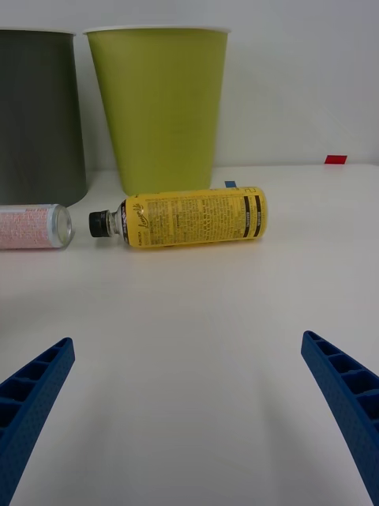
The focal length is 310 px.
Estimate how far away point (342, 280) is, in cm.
32.5
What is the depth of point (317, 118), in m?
0.590
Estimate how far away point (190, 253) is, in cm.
37.1
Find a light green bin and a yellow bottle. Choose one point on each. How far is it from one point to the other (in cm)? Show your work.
Light green bin: at (159, 107), depth ≈ 40.9 cm
Yellow bottle: at (190, 217), depth ≈ 34.6 cm
Offset in the image plane ≈ 15.9 cm
Depth offset = 40.9 - 34.6 = 6.3 cm
Distance = sqrt(offset in the image plane^2 + depth offset^2) = sqrt(15.9^2 + 6.3^2) = 17.1 cm
